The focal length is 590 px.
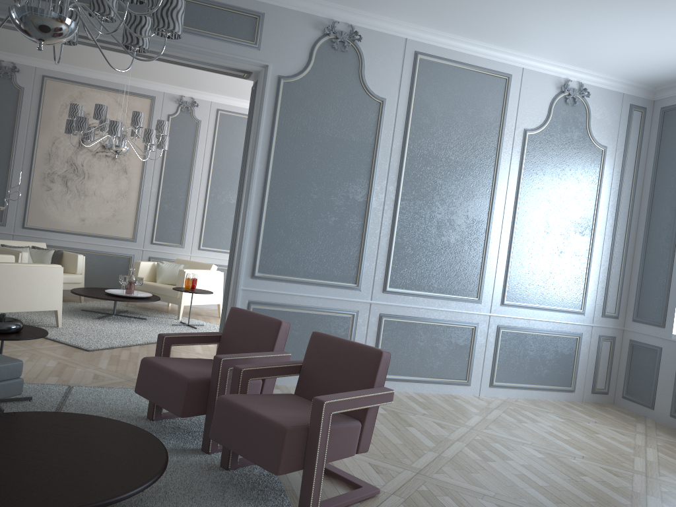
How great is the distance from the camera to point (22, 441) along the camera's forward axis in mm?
2032

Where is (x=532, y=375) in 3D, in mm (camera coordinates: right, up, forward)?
(1606, -1091, 4836)

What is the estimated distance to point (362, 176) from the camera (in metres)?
4.34

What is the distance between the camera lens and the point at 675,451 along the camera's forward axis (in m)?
3.86

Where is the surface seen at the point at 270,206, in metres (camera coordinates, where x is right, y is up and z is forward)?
(-0.48, 0.26, 4.14)

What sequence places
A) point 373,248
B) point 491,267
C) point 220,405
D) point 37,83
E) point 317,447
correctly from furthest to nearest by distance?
1. point 37,83
2. point 491,267
3. point 373,248
4. point 220,405
5. point 317,447

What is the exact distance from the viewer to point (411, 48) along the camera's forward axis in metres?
4.41

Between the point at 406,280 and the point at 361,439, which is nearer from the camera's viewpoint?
the point at 361,439

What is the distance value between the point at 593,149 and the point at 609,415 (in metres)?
2.17

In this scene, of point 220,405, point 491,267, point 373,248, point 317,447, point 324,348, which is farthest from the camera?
point 491,267

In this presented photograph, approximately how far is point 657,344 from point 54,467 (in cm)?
452

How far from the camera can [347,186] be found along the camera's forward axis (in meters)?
4.31

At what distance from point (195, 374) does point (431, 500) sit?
1.21 meters

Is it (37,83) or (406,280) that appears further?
(37,83)

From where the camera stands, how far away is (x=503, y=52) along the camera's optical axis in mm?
4602

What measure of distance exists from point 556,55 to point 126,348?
13.5 ft

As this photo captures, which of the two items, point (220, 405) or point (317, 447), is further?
point (220, 405)

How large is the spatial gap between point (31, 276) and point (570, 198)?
452 cm

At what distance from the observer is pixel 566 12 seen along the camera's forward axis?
3797 mm

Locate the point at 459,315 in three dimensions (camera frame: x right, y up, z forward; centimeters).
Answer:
(96, -57, 462)

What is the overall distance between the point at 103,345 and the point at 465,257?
116 inches

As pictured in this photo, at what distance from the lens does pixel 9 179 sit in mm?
6888

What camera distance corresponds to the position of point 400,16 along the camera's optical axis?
13.8ft
